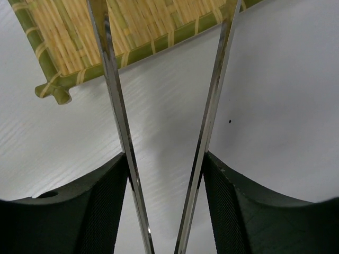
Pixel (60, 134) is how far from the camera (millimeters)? Somewhere near 178 millimeters.
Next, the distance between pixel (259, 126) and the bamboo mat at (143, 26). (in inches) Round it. roughly 4 inches
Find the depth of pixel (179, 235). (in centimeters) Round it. Somewhere near 20 centimeters.
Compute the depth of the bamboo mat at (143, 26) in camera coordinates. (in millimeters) Somewhere near 140 millimeters.
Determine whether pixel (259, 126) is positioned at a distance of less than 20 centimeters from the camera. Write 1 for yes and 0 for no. 1
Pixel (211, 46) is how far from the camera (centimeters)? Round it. About 15 centimeters.
